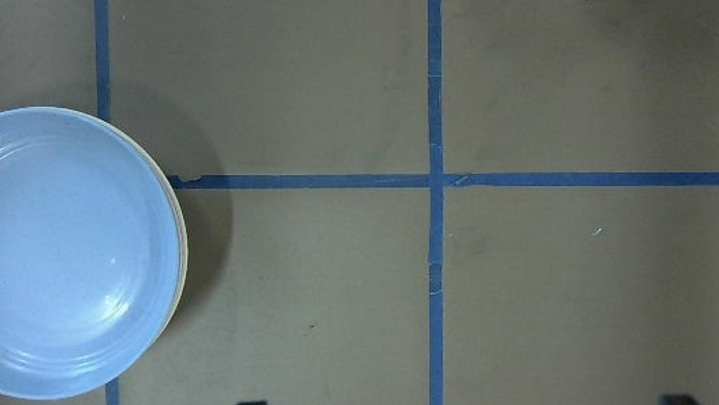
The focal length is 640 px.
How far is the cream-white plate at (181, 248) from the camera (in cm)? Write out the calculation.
Real size ≈ 20.1 cm
Edges: (79, 112), (79, 394)
Apparent size = 394 - 112 = 282 px
Depth = focal length × real size / apparent size = 640 × 20.1 / 282 = 45.6 cm
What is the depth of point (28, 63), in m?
0.470
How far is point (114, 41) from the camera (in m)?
0.468
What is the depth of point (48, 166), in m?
0.467
